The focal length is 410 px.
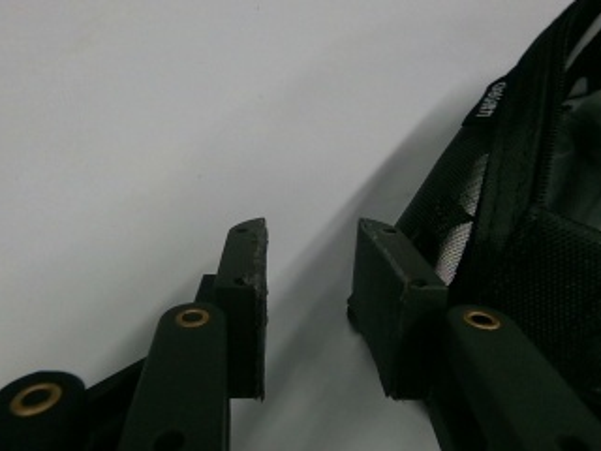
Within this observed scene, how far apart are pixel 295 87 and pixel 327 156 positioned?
0.048 meters

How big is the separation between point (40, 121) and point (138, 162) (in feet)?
0.153

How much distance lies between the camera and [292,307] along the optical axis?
0.458ft

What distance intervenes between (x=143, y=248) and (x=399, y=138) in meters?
0.129

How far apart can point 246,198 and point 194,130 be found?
4.2 cm

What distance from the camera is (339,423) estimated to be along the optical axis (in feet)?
0.403

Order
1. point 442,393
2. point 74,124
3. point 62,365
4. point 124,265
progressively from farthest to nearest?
point 74,124, point 124,265, point 62,365, point 442,393

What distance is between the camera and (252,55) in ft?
0.702

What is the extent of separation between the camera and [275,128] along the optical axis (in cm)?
18.6

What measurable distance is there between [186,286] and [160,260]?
0.014 meters

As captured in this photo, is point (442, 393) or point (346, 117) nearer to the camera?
point (442, 393)

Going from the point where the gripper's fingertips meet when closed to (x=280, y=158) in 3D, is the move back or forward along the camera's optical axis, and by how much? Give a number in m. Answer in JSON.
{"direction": "forward", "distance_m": 0.063}

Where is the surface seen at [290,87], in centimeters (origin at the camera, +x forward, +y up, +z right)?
(20.5, 7.0, -0.5)

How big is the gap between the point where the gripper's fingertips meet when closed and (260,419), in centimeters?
5.3

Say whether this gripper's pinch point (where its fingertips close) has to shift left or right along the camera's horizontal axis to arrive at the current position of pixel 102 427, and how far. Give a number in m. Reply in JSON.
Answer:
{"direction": "left", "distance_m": 0.031}

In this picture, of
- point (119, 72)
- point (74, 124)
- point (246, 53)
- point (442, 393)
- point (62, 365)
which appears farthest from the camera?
point (246, 53)

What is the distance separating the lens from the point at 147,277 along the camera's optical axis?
0.134m

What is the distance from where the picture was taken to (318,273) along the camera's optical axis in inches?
5.87

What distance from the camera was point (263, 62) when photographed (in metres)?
0.212

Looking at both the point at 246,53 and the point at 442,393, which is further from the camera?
the point at 246,53

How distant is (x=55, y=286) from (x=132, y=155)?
6.1 cm

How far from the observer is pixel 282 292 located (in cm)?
14.2

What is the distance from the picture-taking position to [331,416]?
123 mm

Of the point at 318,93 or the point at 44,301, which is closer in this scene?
the point at 44,301

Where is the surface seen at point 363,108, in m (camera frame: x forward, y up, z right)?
(0.207, 0.059, 0.031)

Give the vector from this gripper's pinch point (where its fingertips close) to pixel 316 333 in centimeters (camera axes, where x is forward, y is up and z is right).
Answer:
(2.4, -3.0, 0.2)

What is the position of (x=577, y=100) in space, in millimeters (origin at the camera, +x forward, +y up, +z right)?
(221, 66, 145)
